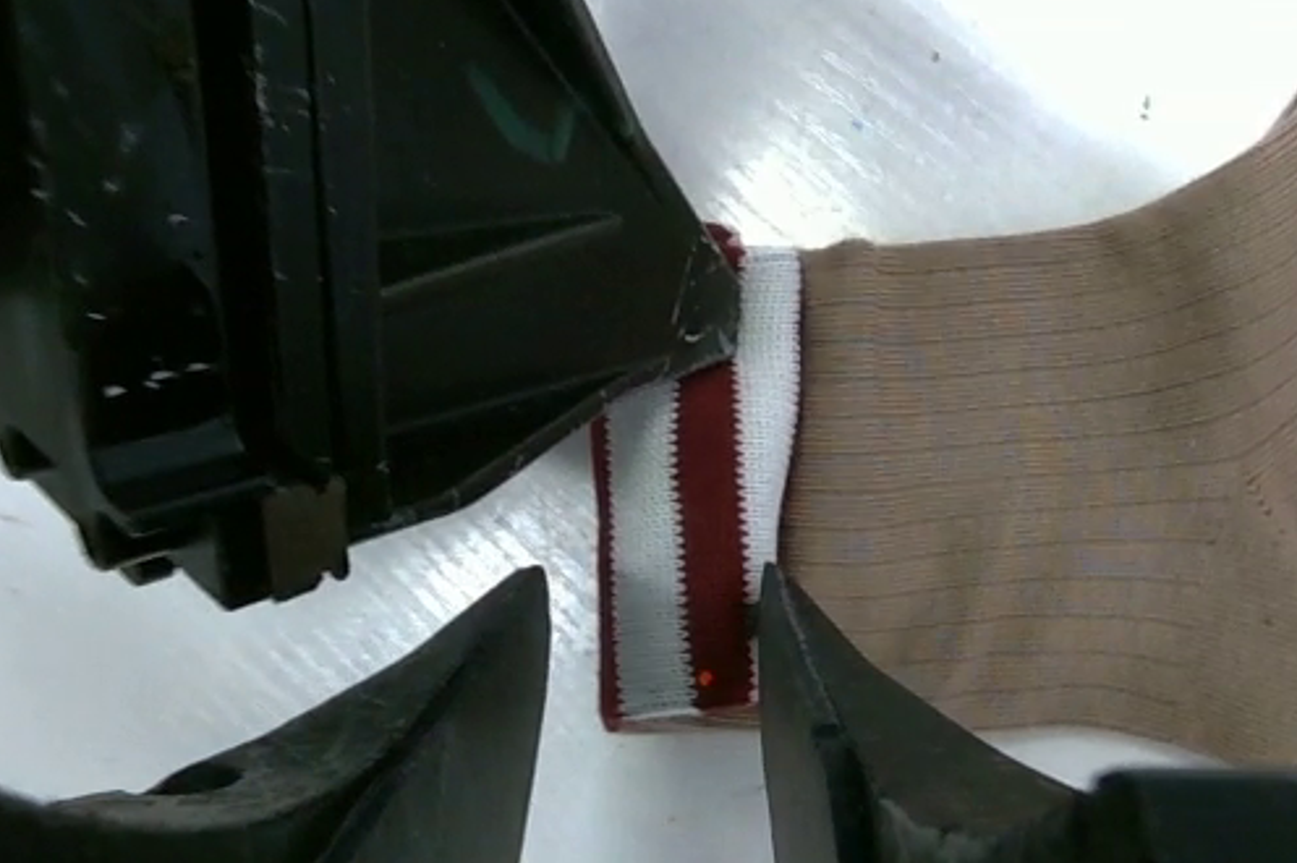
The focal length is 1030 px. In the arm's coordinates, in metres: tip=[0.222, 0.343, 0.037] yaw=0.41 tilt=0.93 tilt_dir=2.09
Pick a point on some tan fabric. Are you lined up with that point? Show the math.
Tan fabric: pixel (1149, 474)
Going straight down, the gripper lands at: (668, 590)
Error right in the picture ≈ 0.077 m
Error up in the picture ≈ 0.020 m
Picture right, in the arm's axes = (cos(yaw), sin(yaw)) = (cos(0.41), sin(0.41)) = (0.917, 0.399)
Picture up, in the arm's axes = (-sin(yaw), cos(yaw)) = (-0.399, 0.917)
Move = error right * picture right + error up * picture up = 0.077 * (0.917, 0.399) + 0.020 * (-0.399, 0.917) = (0.063, 0.049) m
Goal = tip + move = (0.222, 0.343) + (0.063, 0.049) = (0.285, 0.392) m
Length of the move = sqrt(0.063^2 + 0.049^2) = 0.080 m
Lined up (within 0.02 m)? 0.080 >= 0.02, so no
